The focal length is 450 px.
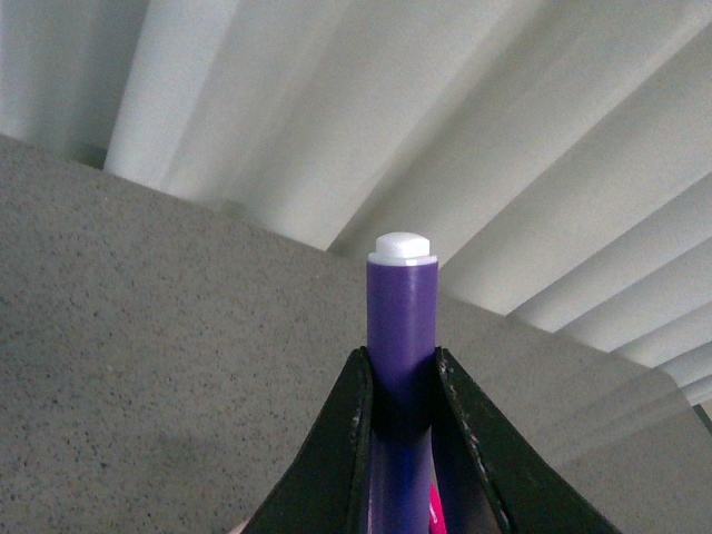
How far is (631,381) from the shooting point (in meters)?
0.752

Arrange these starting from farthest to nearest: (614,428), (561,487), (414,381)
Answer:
(614,428), (414,381), (561,487)

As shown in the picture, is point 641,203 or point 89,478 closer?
point 89,478

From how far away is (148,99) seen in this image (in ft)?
1.148

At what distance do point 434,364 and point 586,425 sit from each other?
23.32 inches

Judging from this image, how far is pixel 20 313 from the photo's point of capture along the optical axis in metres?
0.275

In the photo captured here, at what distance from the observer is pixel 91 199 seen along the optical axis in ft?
1.188

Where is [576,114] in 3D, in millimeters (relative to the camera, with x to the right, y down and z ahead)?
(203, -147, 404)

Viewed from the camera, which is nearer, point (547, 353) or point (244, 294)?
point (244, 294)

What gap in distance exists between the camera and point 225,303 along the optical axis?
1.222 ft

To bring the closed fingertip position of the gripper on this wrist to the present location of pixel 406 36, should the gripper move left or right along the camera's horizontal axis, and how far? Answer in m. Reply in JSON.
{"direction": "right", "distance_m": 0.030}

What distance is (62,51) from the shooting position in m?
0.338

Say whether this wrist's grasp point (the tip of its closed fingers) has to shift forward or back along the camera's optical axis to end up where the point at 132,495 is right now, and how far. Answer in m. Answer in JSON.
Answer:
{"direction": "forward", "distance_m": 0.145}

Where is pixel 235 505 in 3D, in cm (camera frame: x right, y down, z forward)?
(-7.5, 14.4, 27.4)

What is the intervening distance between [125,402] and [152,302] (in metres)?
0.083

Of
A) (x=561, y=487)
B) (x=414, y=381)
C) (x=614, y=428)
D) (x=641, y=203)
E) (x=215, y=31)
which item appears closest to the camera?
(x=561, y=487)

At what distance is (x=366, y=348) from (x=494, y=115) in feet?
1.285

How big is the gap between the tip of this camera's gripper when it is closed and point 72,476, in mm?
229

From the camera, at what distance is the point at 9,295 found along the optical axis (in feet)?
0.912

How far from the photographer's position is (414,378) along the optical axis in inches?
3.57

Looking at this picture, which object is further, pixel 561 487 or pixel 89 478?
pixel 89 478

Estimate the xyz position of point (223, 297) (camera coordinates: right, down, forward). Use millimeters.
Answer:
(-112, 20, 374)

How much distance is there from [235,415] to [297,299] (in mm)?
137

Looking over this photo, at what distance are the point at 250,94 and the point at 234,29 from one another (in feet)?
0.195

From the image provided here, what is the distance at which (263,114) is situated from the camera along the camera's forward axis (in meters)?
0.395

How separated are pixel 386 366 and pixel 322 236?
400mm

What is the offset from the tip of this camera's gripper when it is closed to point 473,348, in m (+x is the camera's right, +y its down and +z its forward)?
(0.134, 0.070, 0.440)
